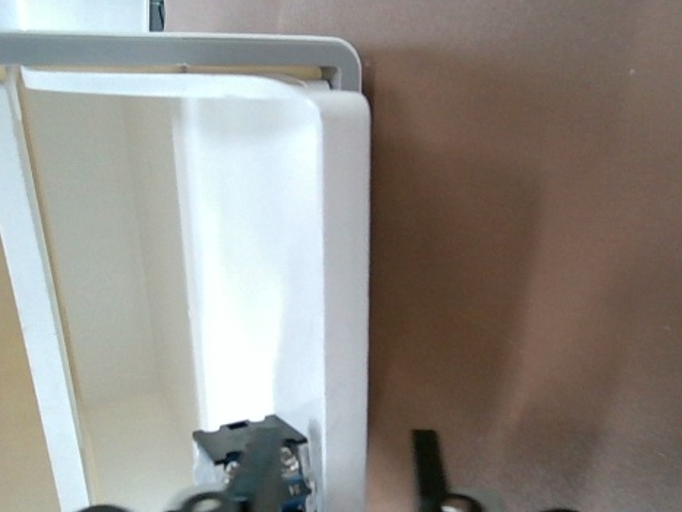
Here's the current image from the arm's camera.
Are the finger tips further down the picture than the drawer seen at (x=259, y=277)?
Yes.
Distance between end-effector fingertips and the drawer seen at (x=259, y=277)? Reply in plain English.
The distance from the fingertips to the drawer seen at (x=259, y=277) is 0.113m.
